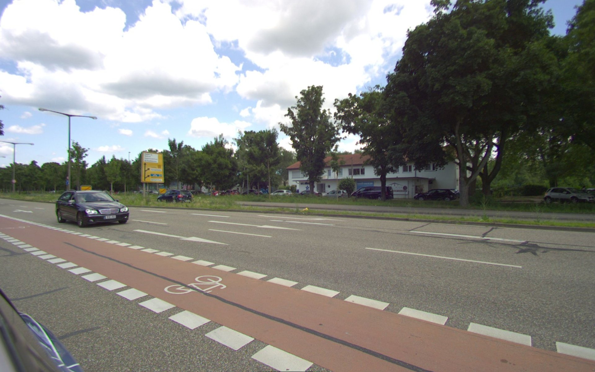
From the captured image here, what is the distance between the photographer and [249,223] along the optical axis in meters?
12.9

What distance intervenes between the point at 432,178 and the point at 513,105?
32869 millimetres

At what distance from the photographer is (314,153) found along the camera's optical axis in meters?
38.0

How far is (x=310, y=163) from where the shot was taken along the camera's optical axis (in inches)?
1649

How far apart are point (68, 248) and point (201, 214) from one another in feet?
32.2

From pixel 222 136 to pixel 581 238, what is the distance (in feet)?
167

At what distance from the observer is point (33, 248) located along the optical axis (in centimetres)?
794

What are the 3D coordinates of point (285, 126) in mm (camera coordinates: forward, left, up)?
(39149, 903, 7176)

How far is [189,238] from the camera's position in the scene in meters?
9.30

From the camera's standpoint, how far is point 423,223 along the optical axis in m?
11.8

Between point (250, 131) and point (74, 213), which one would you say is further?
point (250, 131)

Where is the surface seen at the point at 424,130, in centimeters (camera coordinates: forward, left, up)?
(1989, -848, 342)

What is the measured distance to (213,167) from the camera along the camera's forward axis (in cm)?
3992

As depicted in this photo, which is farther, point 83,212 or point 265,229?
point 83,212

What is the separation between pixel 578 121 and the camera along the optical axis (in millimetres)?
22767

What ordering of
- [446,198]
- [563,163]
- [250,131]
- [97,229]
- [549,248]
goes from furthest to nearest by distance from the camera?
[250,131]
[563,163]
[446,198]
[97,229]
[549,248]

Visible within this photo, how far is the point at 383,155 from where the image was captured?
3067cm

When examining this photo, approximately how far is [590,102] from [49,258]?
27.1 m

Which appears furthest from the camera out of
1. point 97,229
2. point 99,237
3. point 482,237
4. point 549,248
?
point 97,229

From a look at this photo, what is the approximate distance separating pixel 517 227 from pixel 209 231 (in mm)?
10468

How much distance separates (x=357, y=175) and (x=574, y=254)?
179 ft

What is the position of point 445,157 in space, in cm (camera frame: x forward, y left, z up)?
(2384, -1175, 205)

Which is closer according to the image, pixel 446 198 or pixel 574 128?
pixel 574 128
